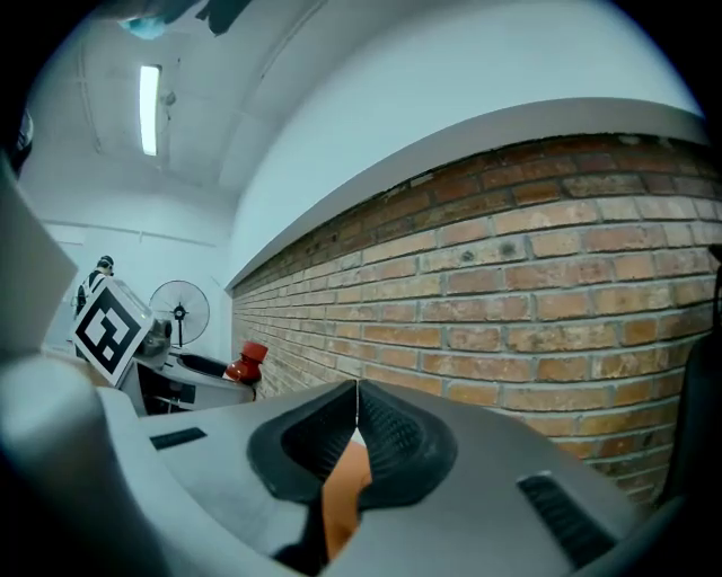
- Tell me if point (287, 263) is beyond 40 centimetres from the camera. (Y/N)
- Y.
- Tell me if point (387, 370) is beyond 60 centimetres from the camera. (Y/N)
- N.
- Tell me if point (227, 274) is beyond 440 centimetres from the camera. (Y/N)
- N.
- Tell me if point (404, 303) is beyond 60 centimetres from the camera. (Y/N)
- N.
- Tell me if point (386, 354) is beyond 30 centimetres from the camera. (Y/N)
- Y.
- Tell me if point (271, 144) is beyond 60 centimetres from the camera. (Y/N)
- Y.
